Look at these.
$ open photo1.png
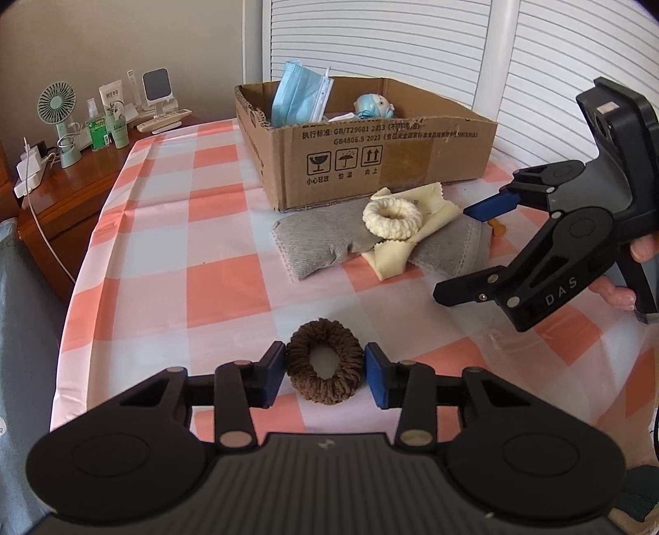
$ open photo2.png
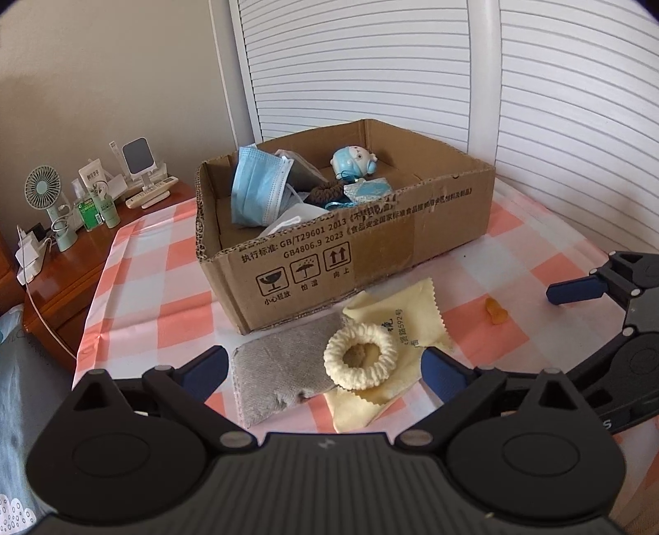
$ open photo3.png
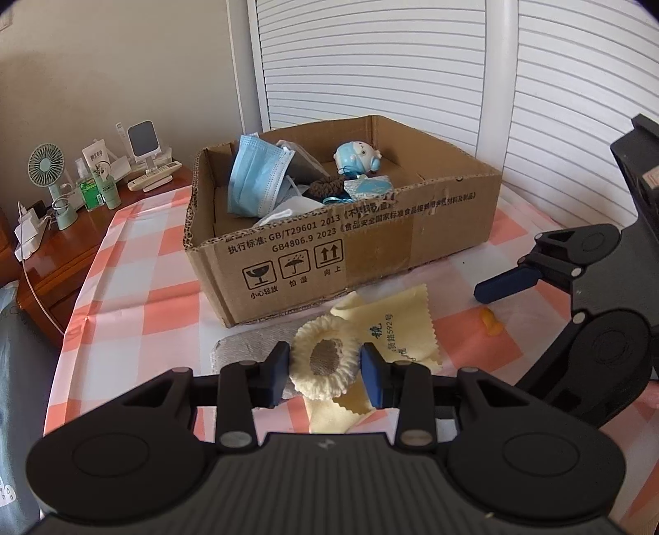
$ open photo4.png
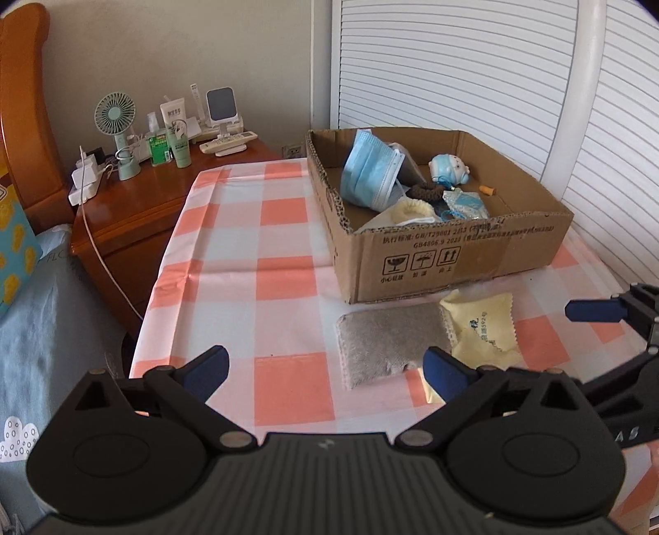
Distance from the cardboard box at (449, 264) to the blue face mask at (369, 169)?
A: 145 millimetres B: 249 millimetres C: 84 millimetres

A

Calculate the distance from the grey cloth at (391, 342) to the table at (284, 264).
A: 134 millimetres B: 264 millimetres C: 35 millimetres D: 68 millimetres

A

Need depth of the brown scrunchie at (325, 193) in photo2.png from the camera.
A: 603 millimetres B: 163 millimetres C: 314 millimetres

C

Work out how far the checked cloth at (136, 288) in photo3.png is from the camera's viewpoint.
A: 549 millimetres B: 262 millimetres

B

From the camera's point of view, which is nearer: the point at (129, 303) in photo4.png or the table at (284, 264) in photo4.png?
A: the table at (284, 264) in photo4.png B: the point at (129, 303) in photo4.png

A

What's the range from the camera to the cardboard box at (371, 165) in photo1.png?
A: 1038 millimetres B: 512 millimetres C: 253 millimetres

C

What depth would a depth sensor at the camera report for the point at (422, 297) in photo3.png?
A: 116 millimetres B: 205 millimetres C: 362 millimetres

B

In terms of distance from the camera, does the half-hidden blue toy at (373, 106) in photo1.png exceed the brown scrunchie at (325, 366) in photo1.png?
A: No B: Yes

B

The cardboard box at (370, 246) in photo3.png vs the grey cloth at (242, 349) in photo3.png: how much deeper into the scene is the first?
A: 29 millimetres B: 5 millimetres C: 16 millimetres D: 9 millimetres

A

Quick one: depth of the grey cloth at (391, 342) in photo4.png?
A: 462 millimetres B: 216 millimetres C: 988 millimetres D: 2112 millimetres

B

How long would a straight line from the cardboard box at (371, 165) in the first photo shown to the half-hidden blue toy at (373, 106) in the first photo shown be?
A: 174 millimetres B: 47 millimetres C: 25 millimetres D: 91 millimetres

A

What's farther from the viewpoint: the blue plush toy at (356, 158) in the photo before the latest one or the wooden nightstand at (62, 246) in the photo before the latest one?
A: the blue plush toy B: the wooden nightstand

B

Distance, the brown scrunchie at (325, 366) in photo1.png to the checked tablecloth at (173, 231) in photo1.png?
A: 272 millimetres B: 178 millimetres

B

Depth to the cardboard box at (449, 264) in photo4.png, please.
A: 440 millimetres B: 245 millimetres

B

